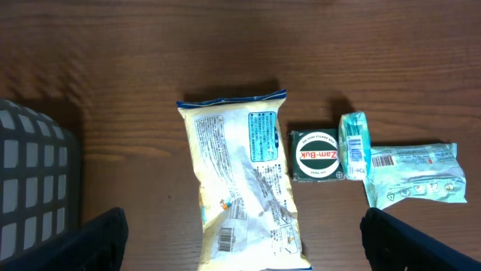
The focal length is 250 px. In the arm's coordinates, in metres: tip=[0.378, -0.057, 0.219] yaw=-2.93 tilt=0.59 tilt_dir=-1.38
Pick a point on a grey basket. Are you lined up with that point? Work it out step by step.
Grey basket: at (40, 153)
Spot straight below the gripper: (238, 187)
Offset right in the picture ≈ -0.193 m
Offset up in the picture ≈ 0.033 m
Picture right, in the arm's axes = (cos(yaw), sin(yaw)) = (cos(-2.93), sin(-2.93)) = (-0.978, -0.210)
Picture up, in the arm's axes = (-sin(yaw), cos(yaw)) = (0.210, -0.978)
Move = offset right · picture right + offset up · picture up = -0.193 · (-0.978, -0.210) + 0.033 · (0.210, -0.978) = (0.196, 0.008) m
Goal = tip + move = (0.378, -0.057) + (0.196, 0.008) = (0.574, -0.049) m
Distance to move = √(0.196² + 0.008²) = 0.196 m
Lined up (within 0.02 m)? 0.196 ≥ 0.02, so no
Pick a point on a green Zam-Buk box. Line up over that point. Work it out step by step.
Green Zam-Buk box: at (316, 165)
Spot straight below the gripper: (238, 187)
Offset right in the picture ≈ 0.095 m
Offset up in the picture ≈ 0.027 m
Picture right, in the arm's axes = (cos(yaw), sin(yaw)) = (cos(-2.93), sin(-2.93)) = (-0.978, -0.210)
Picture up, in the arm's axes = (-sin(yaw), cos(yaw)) = (0.210, -0.978)
Move = offset right · picture right + offset up · picture up = 0.095 · (-0.978, -0.210) + 0.027 · (0.210, -0.978) = (-0.087, -0.046) m
Goal = tip + move = (0.378, -0.057) + (-0.087, -0.046) = (0.291, -0.103) m
Distance to move = √((-0.087)² + (-0.046)²) = 0.098 m
Lined up already (within 0.02 m)? 0.098 ≥ 0.02, so no
